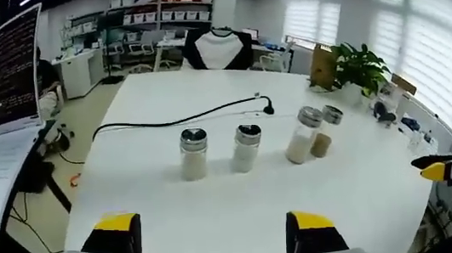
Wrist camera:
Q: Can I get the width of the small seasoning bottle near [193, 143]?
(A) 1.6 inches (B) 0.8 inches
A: A
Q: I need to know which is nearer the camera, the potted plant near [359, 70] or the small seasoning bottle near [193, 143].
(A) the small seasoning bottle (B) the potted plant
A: A
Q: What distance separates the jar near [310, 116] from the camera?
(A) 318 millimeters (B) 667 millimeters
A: A
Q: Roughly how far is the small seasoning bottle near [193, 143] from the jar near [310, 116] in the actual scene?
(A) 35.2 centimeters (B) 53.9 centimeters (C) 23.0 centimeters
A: C
